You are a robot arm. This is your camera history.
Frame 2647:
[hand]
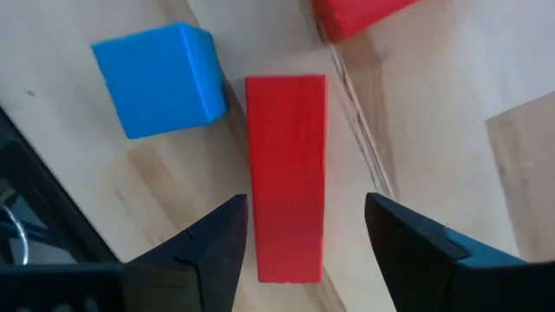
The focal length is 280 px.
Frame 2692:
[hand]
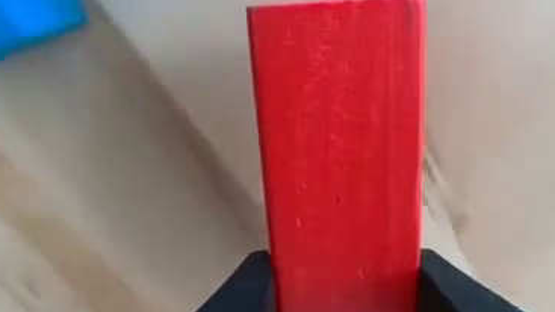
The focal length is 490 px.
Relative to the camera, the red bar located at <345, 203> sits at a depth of 3.3in.
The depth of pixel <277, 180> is 3.3in.
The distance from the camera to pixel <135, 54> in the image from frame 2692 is 4.6in.
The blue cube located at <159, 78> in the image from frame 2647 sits 3.3in from the camera.
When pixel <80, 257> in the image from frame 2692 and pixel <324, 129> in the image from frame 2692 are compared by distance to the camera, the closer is pixel <324, 129> in the image from frame 2692.
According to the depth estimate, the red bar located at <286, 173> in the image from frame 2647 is 4.3in from the camera.
